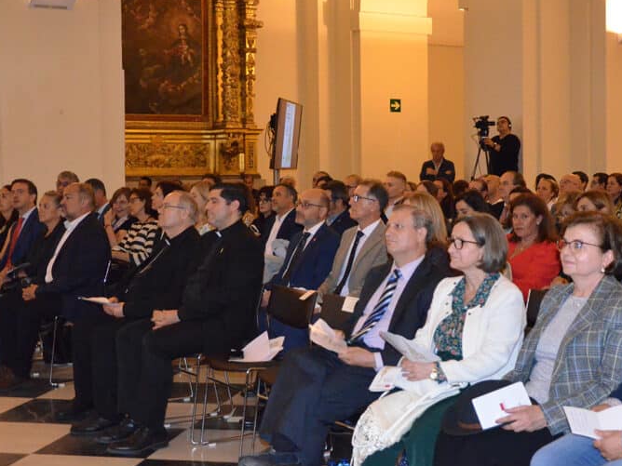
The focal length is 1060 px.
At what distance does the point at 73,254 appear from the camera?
22.8ft

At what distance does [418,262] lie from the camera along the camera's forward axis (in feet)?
15.4

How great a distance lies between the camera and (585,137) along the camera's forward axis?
12810 millimetres

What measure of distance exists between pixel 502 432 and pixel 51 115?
797 cm

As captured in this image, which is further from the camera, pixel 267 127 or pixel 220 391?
pixel 267 127

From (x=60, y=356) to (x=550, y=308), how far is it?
16.6ft

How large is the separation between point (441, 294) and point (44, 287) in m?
3.52

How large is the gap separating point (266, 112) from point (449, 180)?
13.2 feet

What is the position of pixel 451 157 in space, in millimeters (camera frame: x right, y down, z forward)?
(2741, -1476, 20638)

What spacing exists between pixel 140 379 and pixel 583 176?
6.39m

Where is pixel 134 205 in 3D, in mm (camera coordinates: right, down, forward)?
(-1398, -222, 8502)

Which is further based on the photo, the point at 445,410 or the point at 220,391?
the point at 220,391

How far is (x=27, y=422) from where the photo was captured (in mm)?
6352

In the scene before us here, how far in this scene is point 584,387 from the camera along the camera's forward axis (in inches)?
142

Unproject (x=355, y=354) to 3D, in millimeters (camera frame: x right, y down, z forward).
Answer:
(187, 514, 4475)

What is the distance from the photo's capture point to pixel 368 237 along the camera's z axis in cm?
596

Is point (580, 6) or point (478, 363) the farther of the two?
point (580, 6)

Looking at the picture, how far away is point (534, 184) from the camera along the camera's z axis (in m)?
12.3

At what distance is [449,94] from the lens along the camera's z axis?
20409 mm

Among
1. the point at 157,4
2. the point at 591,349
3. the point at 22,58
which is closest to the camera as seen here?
the point at 591,349

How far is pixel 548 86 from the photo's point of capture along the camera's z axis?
12633 mm

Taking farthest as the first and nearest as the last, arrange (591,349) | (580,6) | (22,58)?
(580,6)
(22,58)
(591,349)

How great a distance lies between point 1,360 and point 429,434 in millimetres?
4256
